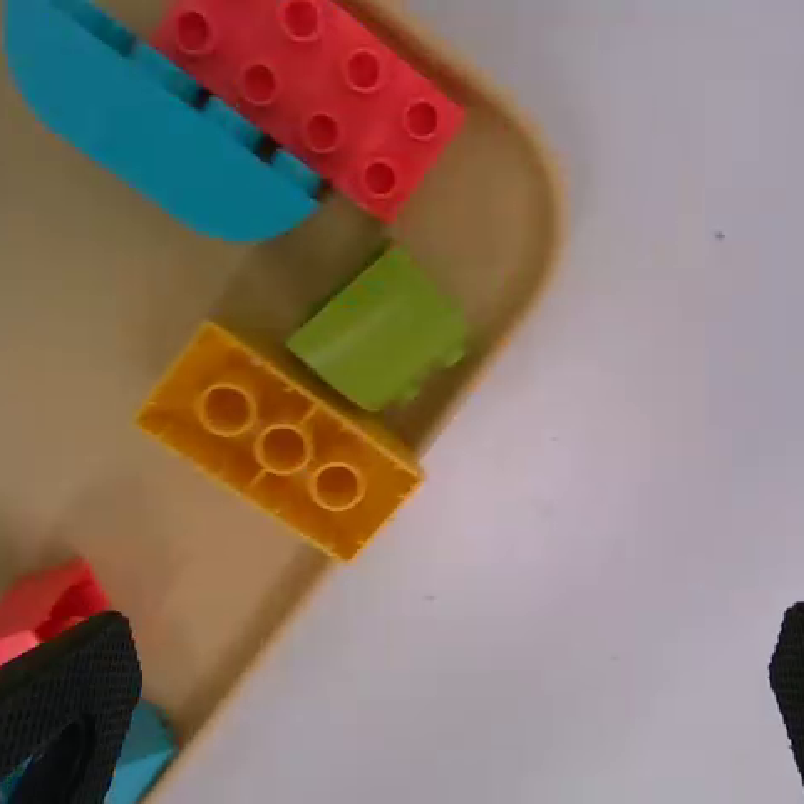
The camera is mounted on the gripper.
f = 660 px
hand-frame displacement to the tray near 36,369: Left: 10.9 centimetres, then up: 0.7 centimetres, then forward: 8.7 centimetres.
